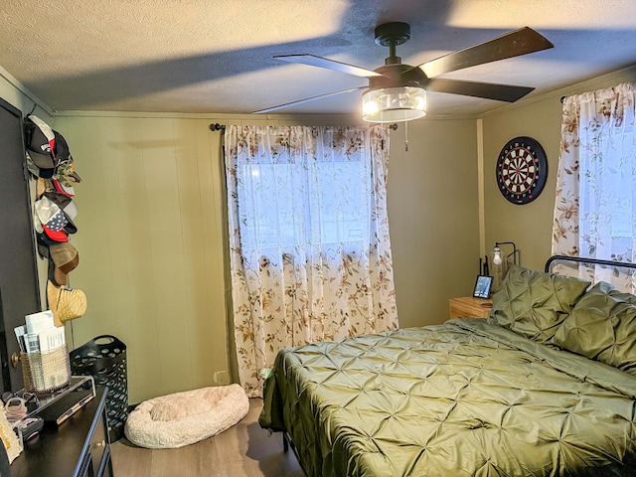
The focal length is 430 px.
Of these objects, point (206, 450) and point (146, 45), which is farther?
point (206, 450)

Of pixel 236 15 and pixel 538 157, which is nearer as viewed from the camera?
pixel 236 15

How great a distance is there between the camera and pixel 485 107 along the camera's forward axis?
383 centimetres

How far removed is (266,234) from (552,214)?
2.35 m

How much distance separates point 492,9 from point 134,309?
10.3 feet

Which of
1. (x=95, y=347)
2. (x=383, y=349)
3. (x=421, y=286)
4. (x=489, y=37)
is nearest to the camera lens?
(x=489, y=37)

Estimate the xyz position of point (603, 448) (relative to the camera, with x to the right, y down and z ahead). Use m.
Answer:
(1.12, 0.82, 1.67)

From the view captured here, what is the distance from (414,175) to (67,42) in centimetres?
302

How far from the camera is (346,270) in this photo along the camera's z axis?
3854 millimetres

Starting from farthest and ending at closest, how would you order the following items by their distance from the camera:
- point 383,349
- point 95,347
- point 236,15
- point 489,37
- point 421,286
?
point 421,286 → point 95,347 → point 383,349 → point 489,37 → point 236,15

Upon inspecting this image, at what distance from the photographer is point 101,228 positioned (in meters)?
3.34

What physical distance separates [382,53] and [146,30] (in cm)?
116

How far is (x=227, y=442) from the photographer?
117 inches

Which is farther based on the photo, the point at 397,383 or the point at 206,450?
the point at 206,450

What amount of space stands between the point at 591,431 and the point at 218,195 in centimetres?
292

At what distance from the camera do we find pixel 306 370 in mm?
2400

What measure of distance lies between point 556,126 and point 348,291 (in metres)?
2.16

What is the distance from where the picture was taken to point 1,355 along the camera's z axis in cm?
194

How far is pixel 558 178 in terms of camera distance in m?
3.21

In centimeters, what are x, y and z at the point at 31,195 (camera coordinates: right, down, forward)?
(-175, -26, 261)

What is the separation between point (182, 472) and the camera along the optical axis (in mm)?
2678

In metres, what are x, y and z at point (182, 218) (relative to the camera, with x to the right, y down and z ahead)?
(-1.12, -0.17, 3.51)

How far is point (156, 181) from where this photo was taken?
11.3 feet
